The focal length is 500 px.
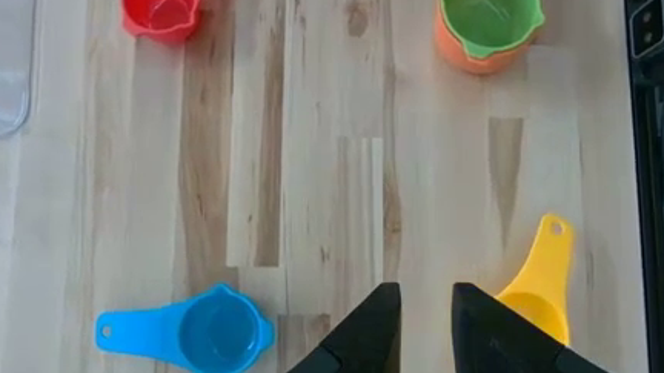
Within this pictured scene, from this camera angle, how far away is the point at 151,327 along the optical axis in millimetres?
389

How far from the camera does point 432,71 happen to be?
448 mm

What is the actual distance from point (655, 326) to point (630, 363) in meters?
0.039

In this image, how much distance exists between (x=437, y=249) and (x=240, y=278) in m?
0.168

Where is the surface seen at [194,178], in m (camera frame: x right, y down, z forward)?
(-0.116, -0.006, 0.443)

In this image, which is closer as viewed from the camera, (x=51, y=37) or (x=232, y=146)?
(x=232, y=146)

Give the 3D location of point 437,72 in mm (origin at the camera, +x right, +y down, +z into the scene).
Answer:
(95, -102, 447)

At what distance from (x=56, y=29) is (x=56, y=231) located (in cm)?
17.9

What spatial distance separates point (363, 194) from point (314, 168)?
48mm

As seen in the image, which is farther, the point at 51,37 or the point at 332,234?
the point at 51,37

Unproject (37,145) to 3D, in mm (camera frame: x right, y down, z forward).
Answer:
(-250, -34, 457)

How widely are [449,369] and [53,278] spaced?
1.111ft

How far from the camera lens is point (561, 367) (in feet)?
0.210

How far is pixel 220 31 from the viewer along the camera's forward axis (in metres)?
0.467

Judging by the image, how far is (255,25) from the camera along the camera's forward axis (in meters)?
0.466

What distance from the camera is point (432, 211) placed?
0.424 m

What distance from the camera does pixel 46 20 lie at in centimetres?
47.8

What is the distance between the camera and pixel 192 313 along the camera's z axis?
391 millimetres

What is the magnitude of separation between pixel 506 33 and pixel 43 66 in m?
0.406

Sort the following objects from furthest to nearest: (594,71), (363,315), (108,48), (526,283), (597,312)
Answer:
(108,48) > (594,71) > (597,312) > (526,283) > (363,315)

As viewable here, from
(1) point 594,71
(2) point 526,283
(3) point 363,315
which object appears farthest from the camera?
(1) point 594,71

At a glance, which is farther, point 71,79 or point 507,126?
point 71,79

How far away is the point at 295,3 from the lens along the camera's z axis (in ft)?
1.535
